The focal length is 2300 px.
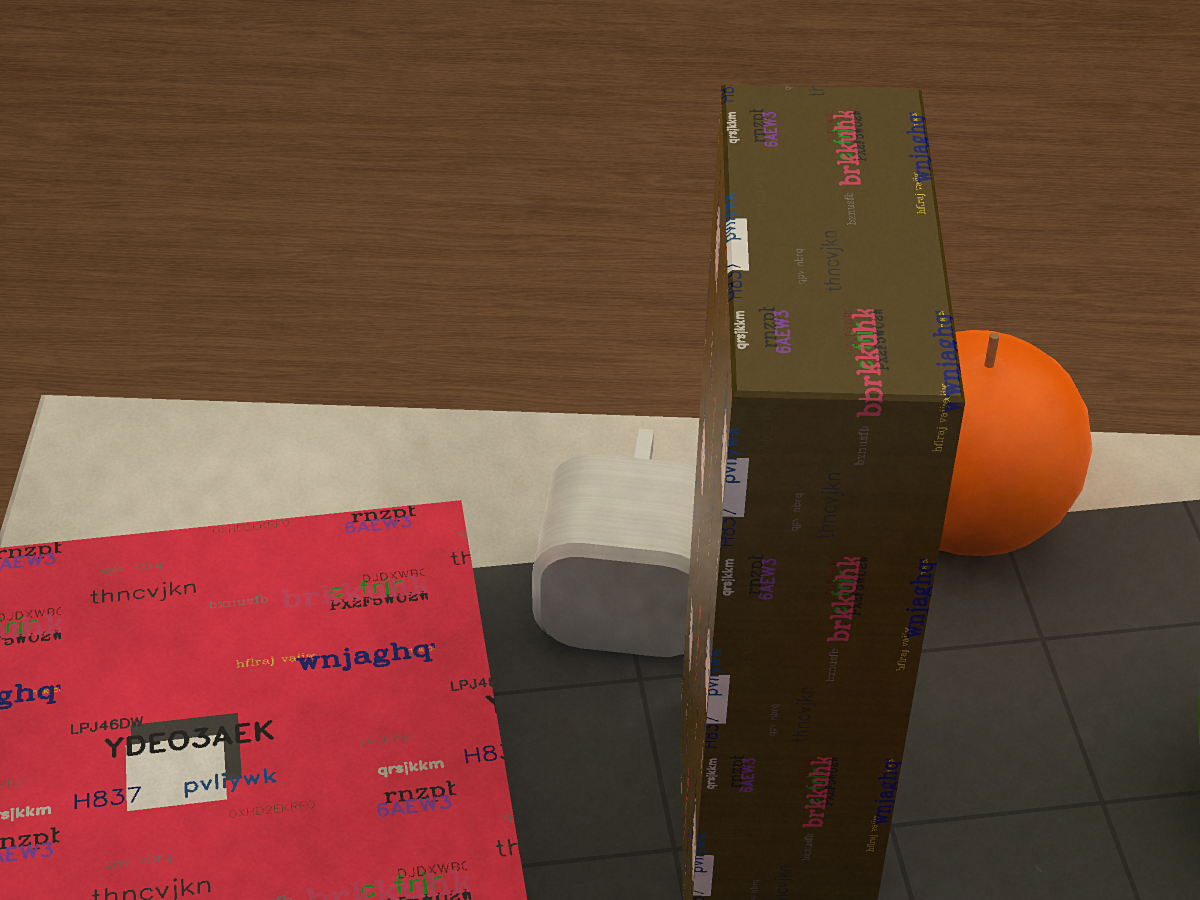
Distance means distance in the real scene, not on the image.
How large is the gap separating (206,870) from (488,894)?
63 mm

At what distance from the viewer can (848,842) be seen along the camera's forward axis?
0.48 m

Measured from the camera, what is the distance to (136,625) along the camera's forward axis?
1.848 ft

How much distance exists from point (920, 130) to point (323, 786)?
0.677ft

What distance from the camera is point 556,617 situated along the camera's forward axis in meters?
0.59

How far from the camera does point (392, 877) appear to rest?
1.679ft

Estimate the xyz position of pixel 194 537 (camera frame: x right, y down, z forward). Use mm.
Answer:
(-103, 22, 585)

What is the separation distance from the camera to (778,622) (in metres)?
0.43

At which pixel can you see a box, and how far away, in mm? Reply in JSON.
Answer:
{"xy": [813, 489], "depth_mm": 404}

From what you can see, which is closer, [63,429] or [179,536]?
[179,536]

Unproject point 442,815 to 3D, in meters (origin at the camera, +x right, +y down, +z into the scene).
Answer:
(-0.036, 0.083, 0.524)

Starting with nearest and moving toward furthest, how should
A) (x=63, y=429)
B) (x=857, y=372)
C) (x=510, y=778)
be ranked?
(x=857, y=372)
(x=510, y=778)
(x=63, y=429)

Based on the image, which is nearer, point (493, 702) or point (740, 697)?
point (740, 697)

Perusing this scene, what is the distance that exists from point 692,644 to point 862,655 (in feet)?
0.31

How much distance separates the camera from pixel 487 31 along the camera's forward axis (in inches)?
90.86

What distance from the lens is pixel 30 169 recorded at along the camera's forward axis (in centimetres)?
213.6

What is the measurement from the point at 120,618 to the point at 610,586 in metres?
0.12

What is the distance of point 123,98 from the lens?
2217mm
